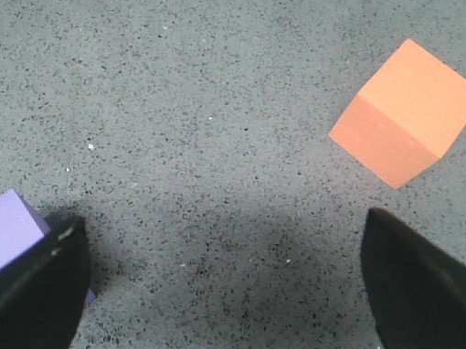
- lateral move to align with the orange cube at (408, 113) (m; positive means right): +0.106
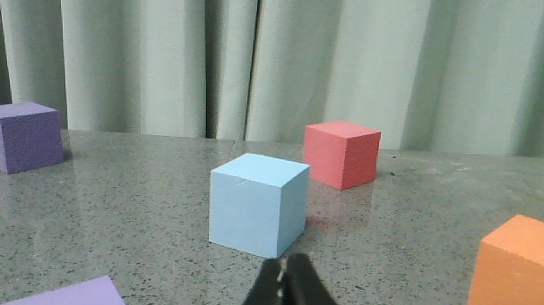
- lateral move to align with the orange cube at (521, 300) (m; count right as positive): +0.126
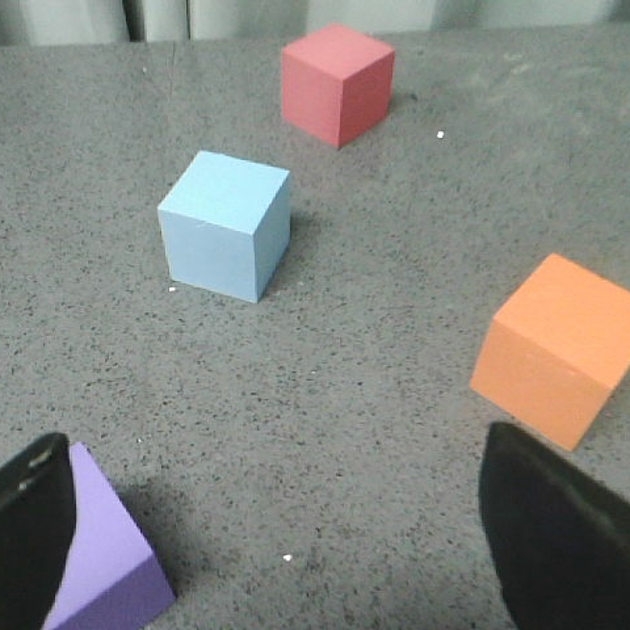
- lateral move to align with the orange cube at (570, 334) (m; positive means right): +0.135
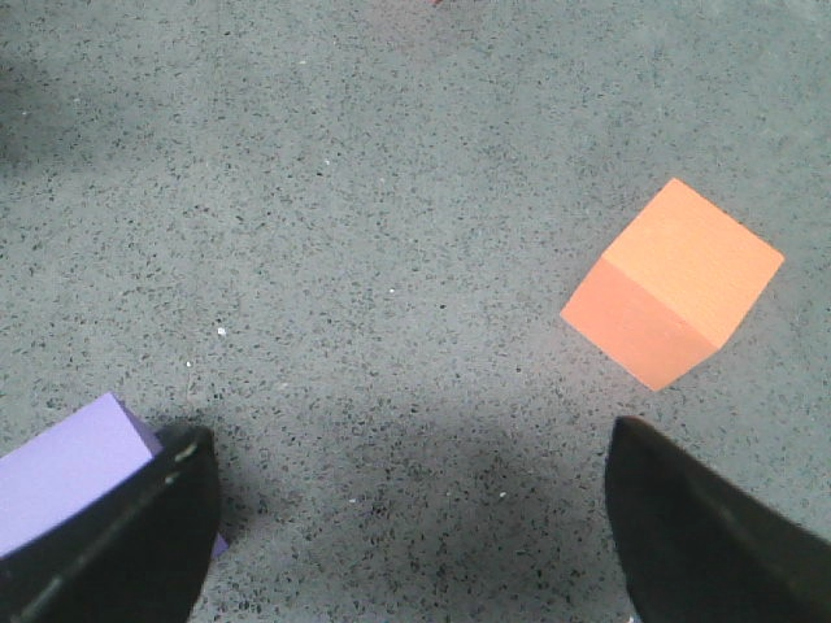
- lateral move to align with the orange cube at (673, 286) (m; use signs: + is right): +0.105
